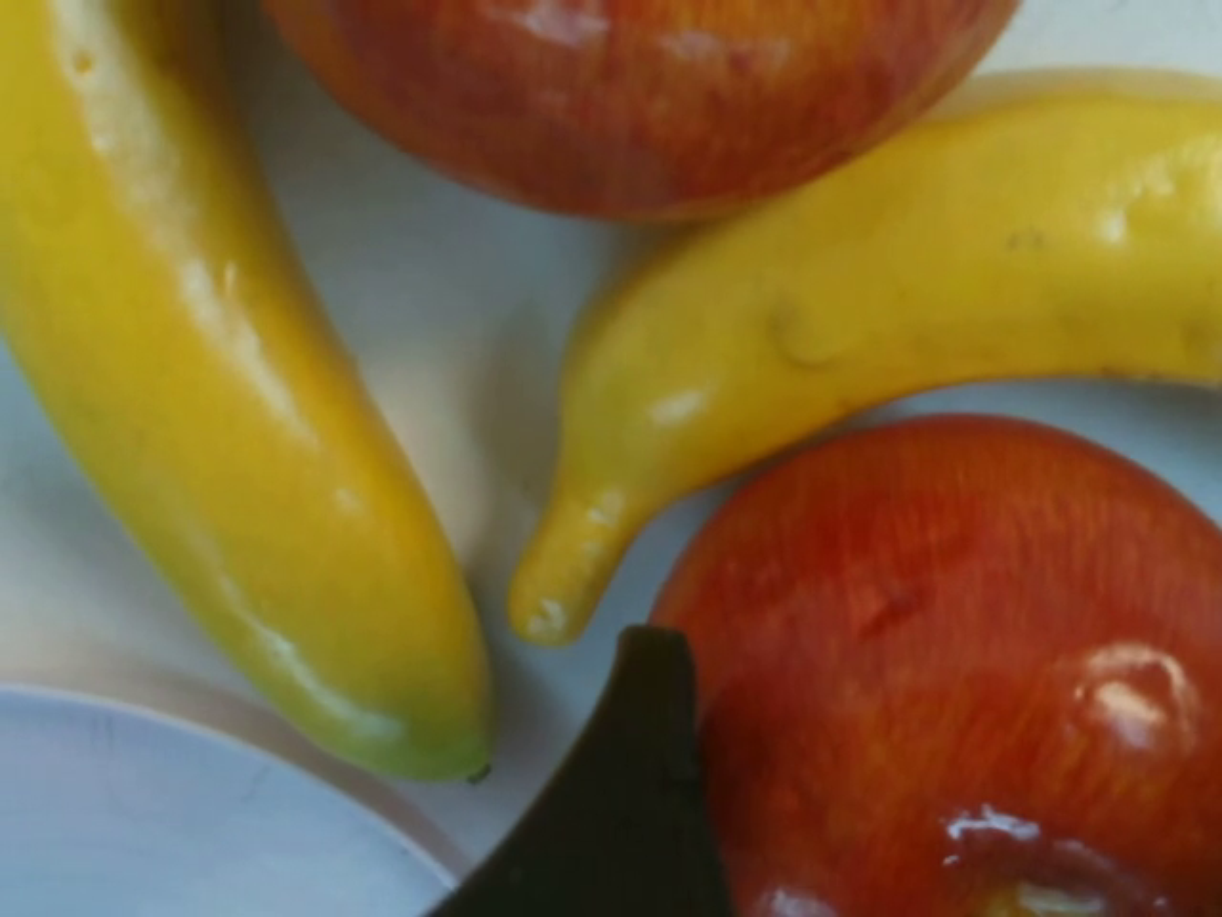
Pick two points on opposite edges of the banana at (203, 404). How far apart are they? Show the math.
Actual size ≈ 3.5 cm
Edge pixels: (79, 460), (341, 343)
Size in the image = √((341 - 79)² + (460 - 343)²) = 287 px
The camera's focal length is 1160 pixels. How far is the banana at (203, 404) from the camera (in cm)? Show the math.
Distance from the camera = focal length · actual size / size in the image = 1160 · 3.5 / 287 = 14.1 cm
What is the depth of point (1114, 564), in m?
0.106
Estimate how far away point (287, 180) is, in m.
0.161
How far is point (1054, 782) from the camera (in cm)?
9.9
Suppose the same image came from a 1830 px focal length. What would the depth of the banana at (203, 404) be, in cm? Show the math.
Distance from the camera = focal length · actual size / size in the image = 1830 · 3.5 / 287 = 22.3 cm
